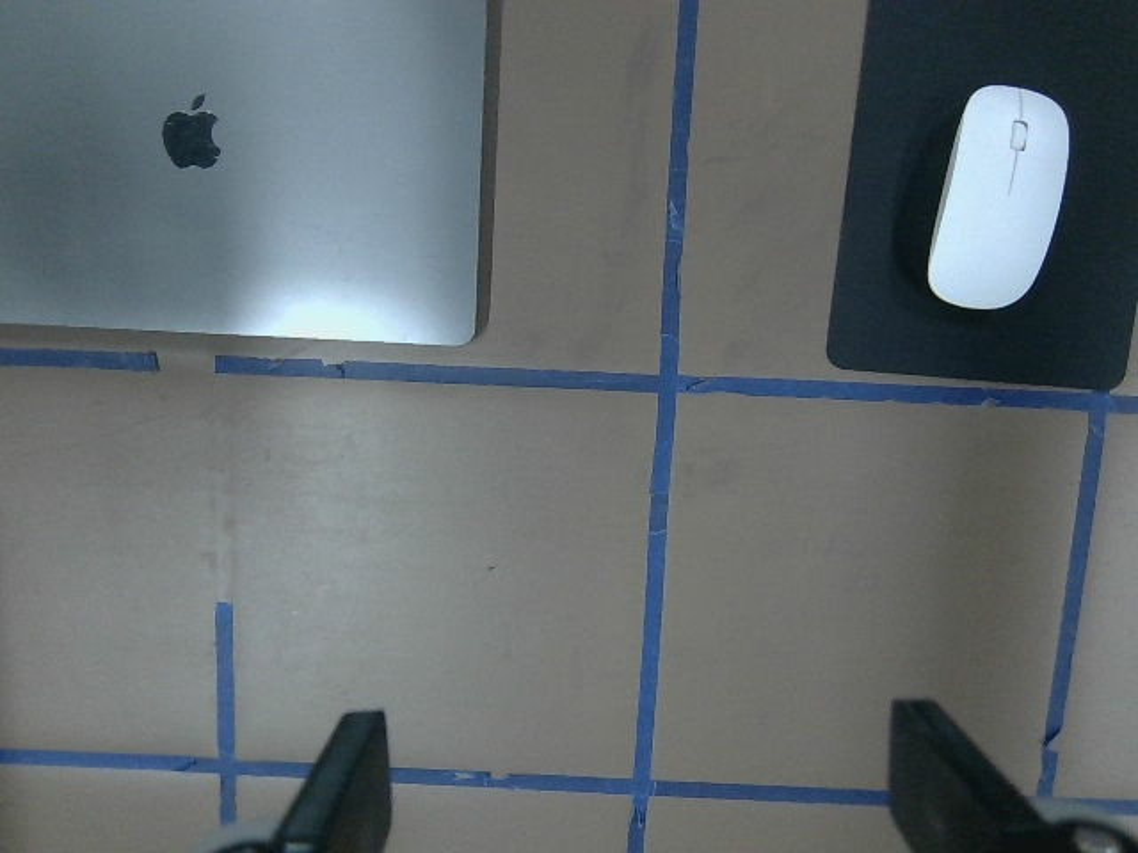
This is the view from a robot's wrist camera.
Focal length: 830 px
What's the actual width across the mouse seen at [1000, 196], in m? 0.06
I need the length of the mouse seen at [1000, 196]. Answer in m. 0.11
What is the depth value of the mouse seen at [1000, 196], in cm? 42
